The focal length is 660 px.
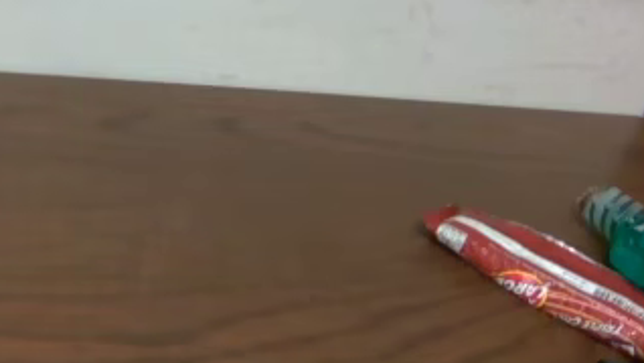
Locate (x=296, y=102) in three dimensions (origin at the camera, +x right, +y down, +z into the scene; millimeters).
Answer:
(-24, -70, 589)

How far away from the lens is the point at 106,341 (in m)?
0.312

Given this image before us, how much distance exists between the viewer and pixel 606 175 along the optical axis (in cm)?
59.0

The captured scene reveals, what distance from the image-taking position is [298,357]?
335 mm

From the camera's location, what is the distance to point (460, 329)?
38.1cm

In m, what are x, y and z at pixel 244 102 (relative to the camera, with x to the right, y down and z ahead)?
(-0.069, -0.068, 0.568)

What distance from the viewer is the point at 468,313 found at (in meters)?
0.396

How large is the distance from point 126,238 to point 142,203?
3.8cm

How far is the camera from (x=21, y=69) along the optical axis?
0.538 m

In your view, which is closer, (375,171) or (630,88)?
(375,171)

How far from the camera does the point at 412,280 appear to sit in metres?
0.411

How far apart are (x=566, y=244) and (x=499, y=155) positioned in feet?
0.467

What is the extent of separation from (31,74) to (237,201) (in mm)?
247

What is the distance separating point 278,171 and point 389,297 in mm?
135

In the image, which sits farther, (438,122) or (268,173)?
(438,122)

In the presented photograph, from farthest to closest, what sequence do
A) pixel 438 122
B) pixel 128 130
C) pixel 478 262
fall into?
1. pixel 438 122
2. pixel 128 130
3. pixel 478 262

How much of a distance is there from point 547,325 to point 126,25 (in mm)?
389

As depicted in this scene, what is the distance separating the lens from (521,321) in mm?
401

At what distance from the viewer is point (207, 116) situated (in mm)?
533

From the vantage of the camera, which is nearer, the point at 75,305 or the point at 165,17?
the point at 75,305

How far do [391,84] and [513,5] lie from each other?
0.126 metres

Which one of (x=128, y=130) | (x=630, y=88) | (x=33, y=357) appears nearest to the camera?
(x=33, y=357)

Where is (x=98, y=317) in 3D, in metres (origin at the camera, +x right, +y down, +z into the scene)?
(-0.115, 0.070, 0.324)
